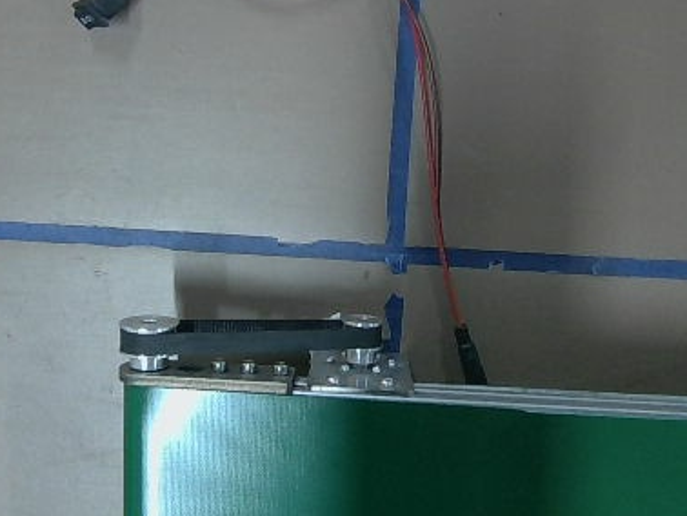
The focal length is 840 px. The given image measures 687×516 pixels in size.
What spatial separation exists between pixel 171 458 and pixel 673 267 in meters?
0.270

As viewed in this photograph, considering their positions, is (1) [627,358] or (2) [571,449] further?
(1) [627,358]

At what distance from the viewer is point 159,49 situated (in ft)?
1.407

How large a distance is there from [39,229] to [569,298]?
0.284 meters

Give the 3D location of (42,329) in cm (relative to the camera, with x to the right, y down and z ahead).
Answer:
(-16.5, 3.9, 45.4)

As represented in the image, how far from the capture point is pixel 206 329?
15.44 inches

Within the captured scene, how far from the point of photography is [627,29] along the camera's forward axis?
1.392 feet

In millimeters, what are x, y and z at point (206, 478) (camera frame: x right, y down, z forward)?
(-64, 102, 390)

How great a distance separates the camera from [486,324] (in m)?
0.450

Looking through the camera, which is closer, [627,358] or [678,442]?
[678,442]

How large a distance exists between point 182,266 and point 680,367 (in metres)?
0.268

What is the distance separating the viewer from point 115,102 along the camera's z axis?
0.434m

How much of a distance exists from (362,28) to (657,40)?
146mm

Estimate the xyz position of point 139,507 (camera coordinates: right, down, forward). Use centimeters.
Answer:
(-9.6, 11.8, 39.5)

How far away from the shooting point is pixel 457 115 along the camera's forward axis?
432 millimetres

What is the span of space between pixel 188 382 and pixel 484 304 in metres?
0.162

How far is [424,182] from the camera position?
438 millimetres

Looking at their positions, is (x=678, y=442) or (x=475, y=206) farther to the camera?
(x=475, y=206)

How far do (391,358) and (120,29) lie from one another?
0.218m

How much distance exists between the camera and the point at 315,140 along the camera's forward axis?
43.6cm

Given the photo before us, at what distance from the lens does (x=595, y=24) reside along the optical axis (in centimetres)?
42.4
